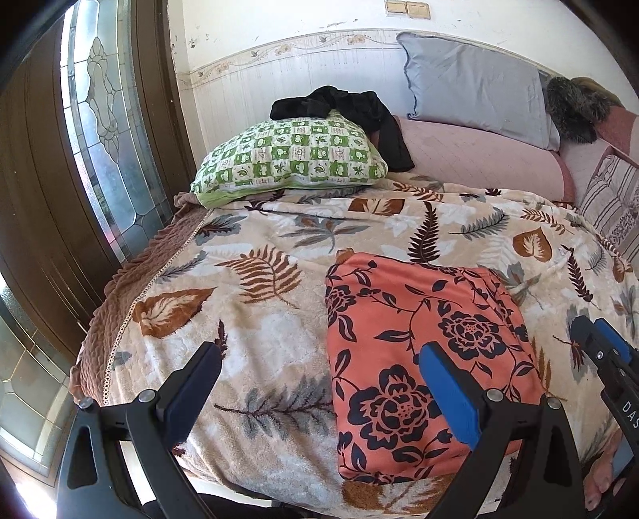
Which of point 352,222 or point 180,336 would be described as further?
point 352,222

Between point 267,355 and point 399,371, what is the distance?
15.1cm

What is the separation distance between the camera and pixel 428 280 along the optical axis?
0.28 metres

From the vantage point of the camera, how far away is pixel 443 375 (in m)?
0.08

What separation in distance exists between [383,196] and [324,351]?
0.46 m

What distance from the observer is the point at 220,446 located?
19.1cm

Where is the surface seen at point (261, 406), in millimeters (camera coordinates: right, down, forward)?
(-58, 135, 219)

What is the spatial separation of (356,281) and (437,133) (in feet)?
2.03

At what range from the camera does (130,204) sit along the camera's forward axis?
720 mm

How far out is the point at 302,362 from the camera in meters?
0.26

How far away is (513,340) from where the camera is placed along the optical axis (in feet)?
0.64

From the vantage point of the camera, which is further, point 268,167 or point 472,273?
point 268,167

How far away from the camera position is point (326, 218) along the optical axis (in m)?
0.52

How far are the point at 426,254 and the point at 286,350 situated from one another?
0.29 metres

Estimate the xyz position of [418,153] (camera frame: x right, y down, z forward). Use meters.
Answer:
(0.290, -0.351, 0.609)

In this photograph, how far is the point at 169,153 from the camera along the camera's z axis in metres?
0.86

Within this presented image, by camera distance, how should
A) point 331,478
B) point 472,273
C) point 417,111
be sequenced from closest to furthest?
1. point 331,478
2. point 472,273
3. point 417,111
